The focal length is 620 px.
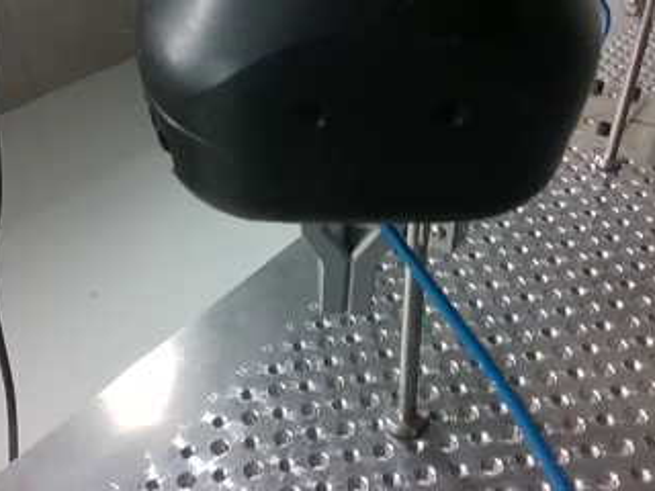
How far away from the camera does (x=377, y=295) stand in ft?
1.126

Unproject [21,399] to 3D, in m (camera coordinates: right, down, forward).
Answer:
(-0.592, 0.299, 1.173)

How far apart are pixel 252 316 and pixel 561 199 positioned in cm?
22.5

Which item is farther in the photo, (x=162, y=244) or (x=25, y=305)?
(x=162, y=244)

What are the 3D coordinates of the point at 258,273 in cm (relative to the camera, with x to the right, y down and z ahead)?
(-4.1, 1.7, 37.3)

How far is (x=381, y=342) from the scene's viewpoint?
1.046 feet

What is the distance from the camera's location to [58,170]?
194.1 cm

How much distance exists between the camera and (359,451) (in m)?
0.268

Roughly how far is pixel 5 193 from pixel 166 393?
1805mm

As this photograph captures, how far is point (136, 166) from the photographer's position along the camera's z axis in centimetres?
192.9

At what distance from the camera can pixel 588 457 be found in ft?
0.860

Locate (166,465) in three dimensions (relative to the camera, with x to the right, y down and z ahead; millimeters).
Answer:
(-70, 96, 265)

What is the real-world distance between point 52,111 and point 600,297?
7.794 ft

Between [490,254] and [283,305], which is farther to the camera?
[490,254]

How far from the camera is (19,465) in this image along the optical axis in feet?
0.877

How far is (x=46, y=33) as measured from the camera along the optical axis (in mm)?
2417

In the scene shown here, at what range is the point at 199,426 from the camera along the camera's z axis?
0.281 metres

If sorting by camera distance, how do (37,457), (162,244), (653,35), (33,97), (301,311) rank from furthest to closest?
(33,97) → (162,244) → (653,35) → (301,311) → (37,457)

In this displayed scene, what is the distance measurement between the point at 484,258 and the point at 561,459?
136 mm

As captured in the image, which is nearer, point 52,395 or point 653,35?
point 653,35

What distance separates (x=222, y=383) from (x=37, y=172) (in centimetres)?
187.5

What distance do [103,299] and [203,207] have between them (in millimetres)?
416

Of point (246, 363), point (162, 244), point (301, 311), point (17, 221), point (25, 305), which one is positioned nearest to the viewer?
point (246, 363)
